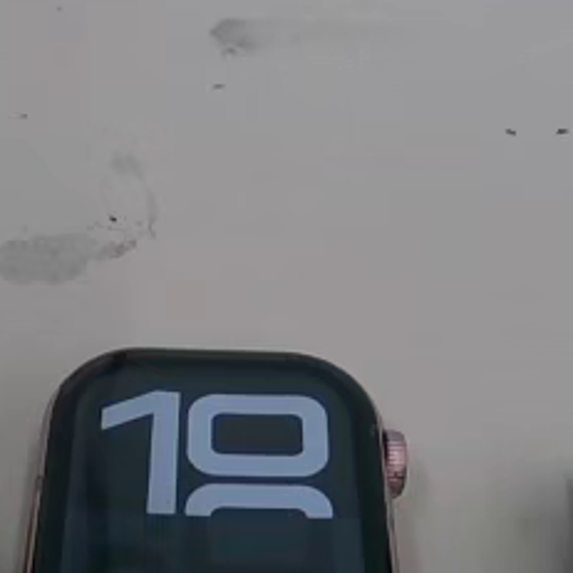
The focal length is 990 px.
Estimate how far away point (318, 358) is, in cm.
10.5
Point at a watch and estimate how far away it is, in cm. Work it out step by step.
Position in the image: (212, 571)
Endpoints: (27, 537), (392, 548)
Size in pixels = √((392 - 27)² + (548 - 537)²) = 365 px
True size ≈ 3.5 cm
Distance from the camera = focal length × true size / size in pixels = 990 × 3.5 / 365 = 9.5 cm
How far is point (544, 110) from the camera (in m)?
0.138
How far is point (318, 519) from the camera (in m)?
0.094
